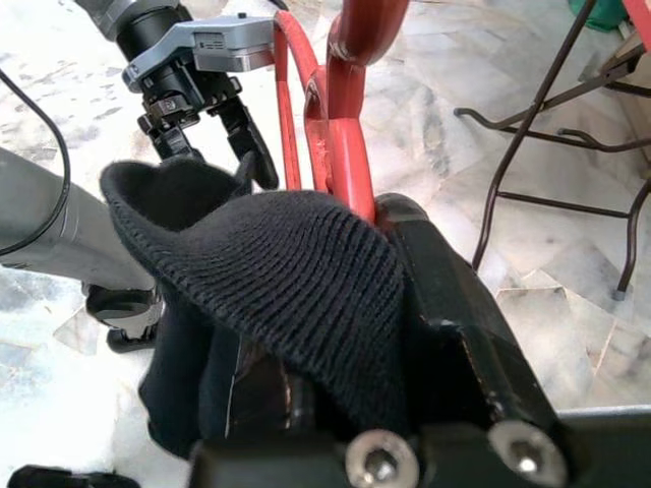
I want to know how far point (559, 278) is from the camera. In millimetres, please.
Roughly 1126 millimetres.
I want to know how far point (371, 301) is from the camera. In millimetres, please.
Roughly 61 millimetres.
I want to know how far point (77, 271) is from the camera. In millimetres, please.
Roughly 383 millimetres.
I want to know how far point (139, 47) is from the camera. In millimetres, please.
Roughly 270 millimetres.
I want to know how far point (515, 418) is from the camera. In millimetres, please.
Roughly 62 millimetres.
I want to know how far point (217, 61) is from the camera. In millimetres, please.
Roughly 241 millimetres.
